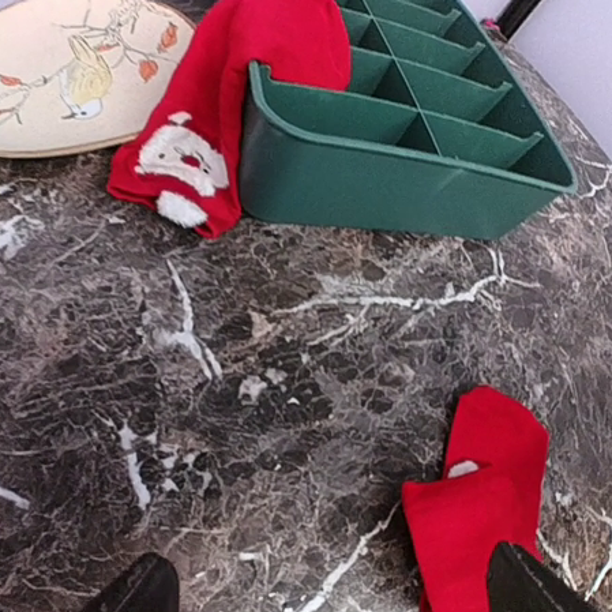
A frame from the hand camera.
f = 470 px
State whether the bird drawing @ (x=90, y=82) appears to the left or right of the gripper in the photo.
=> left
i'm wondering: would 8 cm forward leave the fingertips short of the green compartment tray @ (x=402, y=179)? Write 1 for yes and 0 for no.
=> 1
where is the bird drawing @ (x=90, y=82) relative to the green compartment tray @ (x=402, y=179) in camera left/right, up/down, forward/back terms? Report lengths in centimeters.
=> left 20.1 cm, up 8.5 cm, forward 1.5 cm
